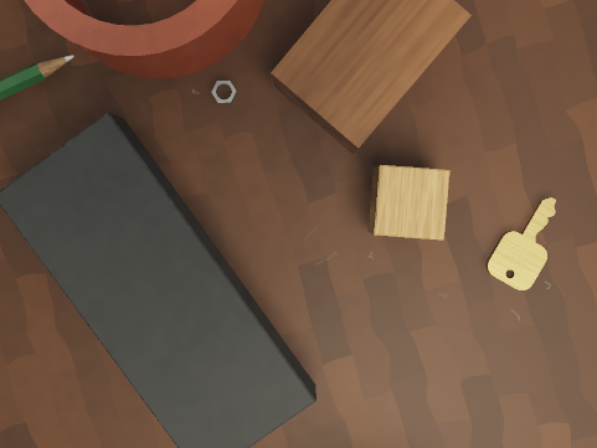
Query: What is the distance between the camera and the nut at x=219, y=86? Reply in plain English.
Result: In this image, the depth of the nut at x=219, y=86 is roughly 0.300 m.
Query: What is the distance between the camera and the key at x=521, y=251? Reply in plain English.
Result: In this image, the depth of the key at x=521, y=251 is roughly 0.301 m.
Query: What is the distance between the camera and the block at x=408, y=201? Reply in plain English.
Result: In this image, the depth of the block at x=408, y=201 is roughly 0.276 m.
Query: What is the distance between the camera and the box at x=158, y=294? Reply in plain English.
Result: In this image, the depth of the box at x=158, y=294 is roughly 0.281 m.
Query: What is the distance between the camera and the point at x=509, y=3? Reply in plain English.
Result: In this image, the depth of the point at x=509, y=3 is roughly 0.301 m.
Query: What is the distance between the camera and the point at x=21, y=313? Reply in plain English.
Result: In this image, the depth of the point at x=21, y=313 is roughly 0.309 m.
